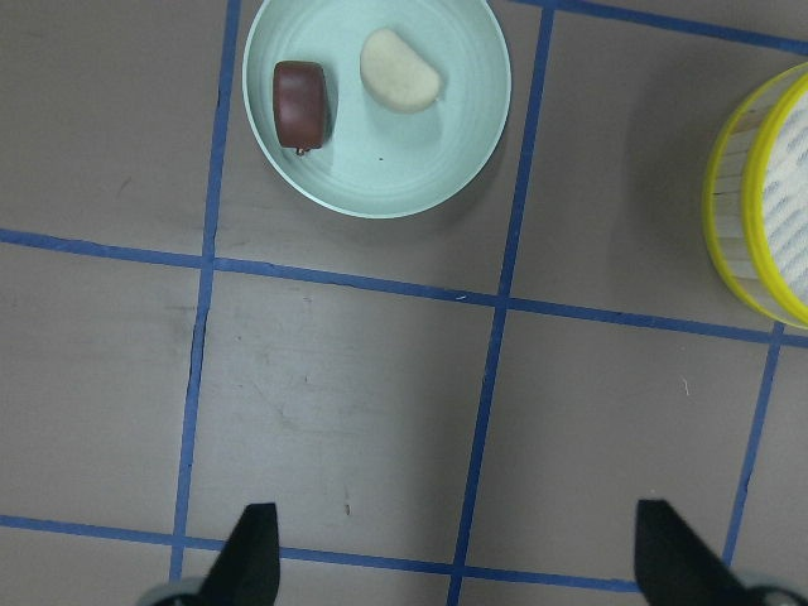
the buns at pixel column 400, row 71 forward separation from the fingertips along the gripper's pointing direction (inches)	11.8
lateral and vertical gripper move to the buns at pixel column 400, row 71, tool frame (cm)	left by 1.8, up by 20.2
